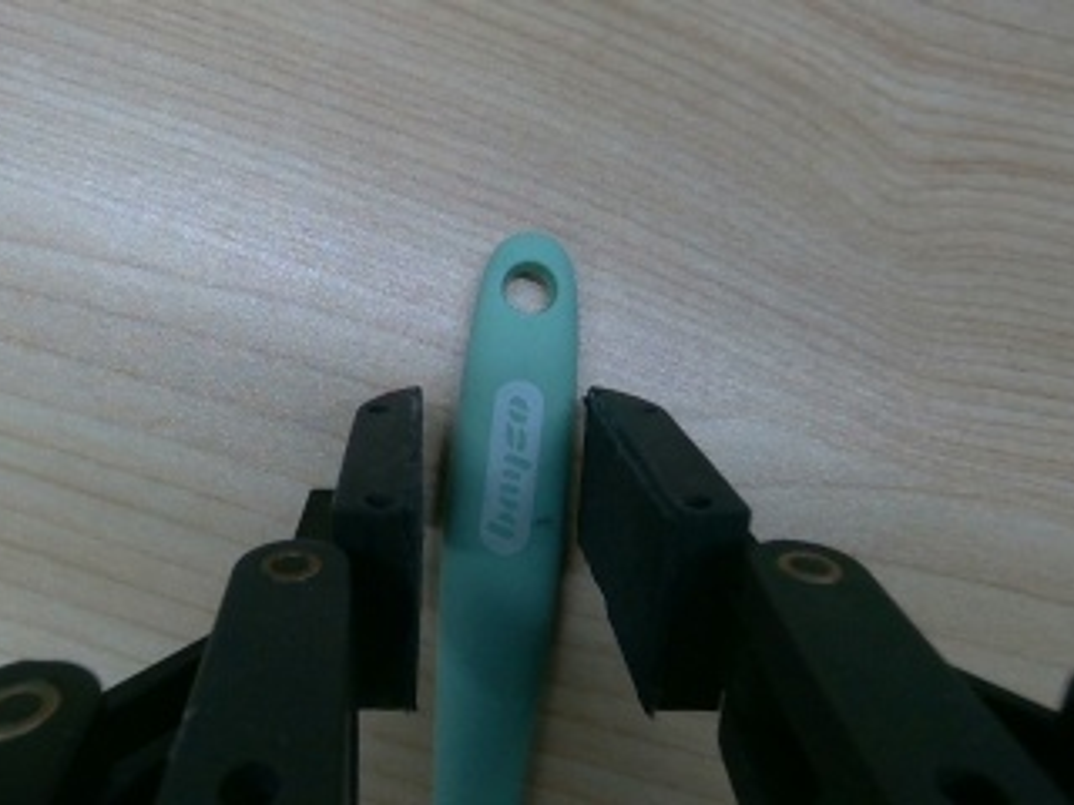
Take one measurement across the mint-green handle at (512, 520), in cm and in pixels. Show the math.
True span ~ 1.5 cm
Edges: (447, 515), (564, 525)
Apparent span = sqrt((564 - 447)**2 + (525 - 515)**2) = 117 px
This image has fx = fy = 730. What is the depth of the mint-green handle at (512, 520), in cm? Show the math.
Distance from the camera = focal length * true span / apparent span = 730 * 1.5 / 117 = 9.4 cm
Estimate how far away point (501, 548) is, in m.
0.09
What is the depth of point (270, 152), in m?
0.12
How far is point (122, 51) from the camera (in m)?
0.12
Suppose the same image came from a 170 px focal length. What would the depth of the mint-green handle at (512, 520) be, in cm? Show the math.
Distance from the camera = focal length * true span / apparent span = 170 * 1.5 / 117 = 2.2 cm
